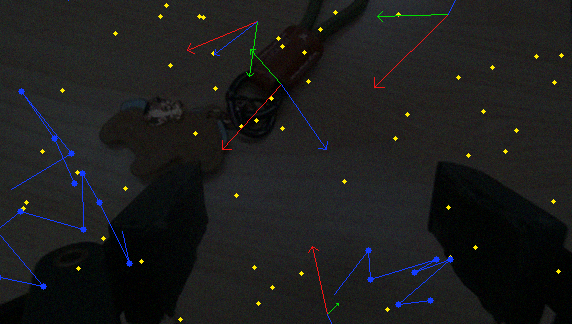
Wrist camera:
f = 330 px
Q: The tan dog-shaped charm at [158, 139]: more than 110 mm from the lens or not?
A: yes
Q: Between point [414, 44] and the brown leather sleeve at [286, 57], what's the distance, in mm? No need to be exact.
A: 77 mm
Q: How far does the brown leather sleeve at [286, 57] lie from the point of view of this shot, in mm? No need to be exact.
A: 162 mm
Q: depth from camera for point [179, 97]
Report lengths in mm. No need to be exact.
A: 165 mm
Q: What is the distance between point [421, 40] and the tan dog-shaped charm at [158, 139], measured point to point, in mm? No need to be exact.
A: 151 mm
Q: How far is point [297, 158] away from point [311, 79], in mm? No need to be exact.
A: 45 mm
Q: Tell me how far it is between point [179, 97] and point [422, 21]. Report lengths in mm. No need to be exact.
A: 144 mm
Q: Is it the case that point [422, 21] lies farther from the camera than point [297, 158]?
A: yes
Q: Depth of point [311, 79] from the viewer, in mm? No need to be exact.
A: 173 mm
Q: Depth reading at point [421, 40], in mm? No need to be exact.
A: 186 mm
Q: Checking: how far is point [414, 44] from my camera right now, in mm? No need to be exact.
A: 185 mm
